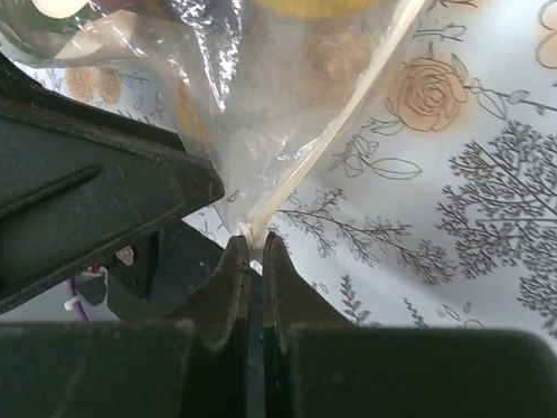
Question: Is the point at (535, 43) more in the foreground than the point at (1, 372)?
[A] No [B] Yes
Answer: A

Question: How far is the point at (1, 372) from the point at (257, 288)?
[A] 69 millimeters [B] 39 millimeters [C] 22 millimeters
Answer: A

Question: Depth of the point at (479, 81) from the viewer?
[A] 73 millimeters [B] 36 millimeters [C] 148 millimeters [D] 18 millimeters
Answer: C

